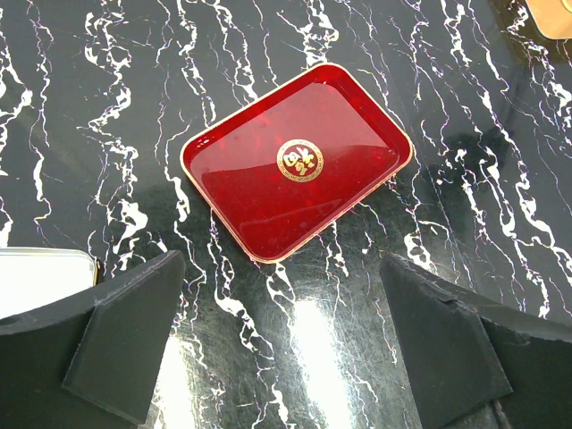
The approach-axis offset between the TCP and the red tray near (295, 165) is 23.0 centimetres.
